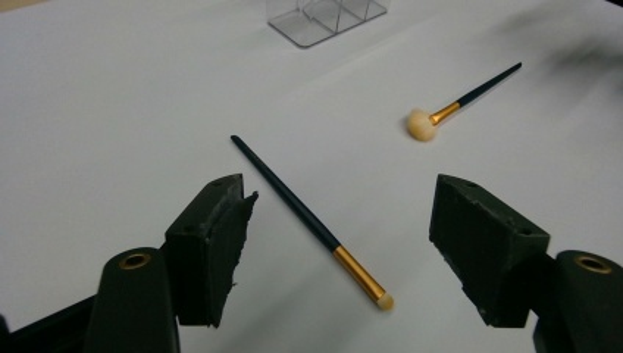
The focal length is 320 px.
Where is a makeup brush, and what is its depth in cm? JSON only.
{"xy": [379, 296], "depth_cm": 17.4}
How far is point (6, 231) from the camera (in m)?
0.182
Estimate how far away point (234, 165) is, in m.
0.220
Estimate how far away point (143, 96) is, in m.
0.250
